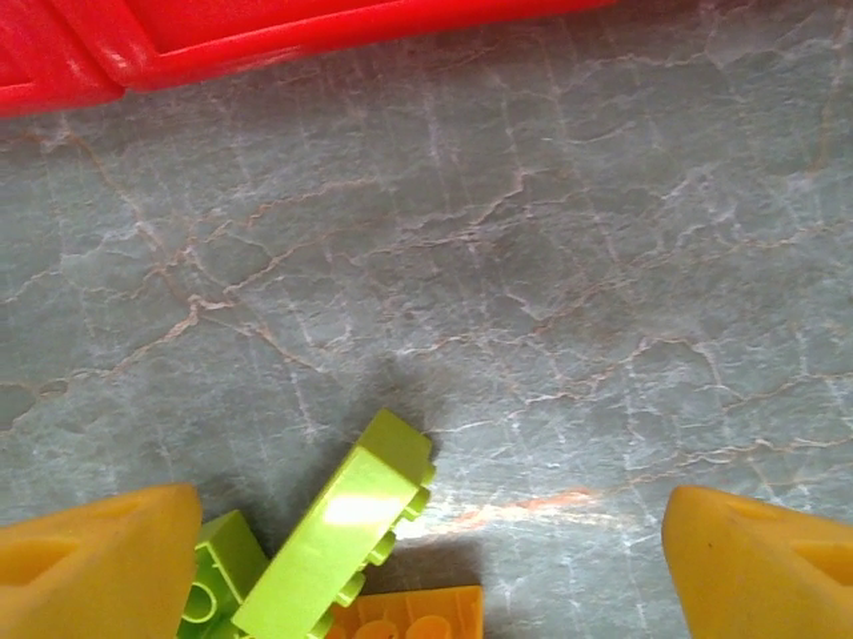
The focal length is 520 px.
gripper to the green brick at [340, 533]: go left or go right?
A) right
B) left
B) left
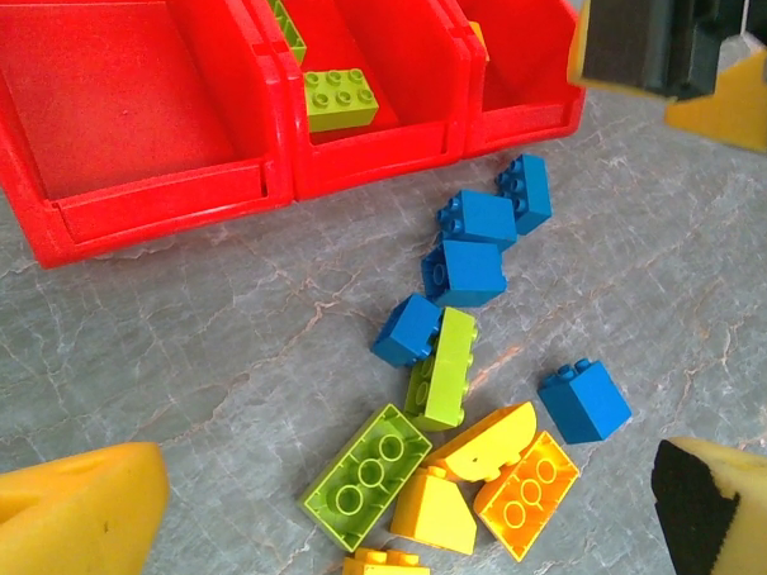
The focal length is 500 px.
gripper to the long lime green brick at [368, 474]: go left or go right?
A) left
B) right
A) left
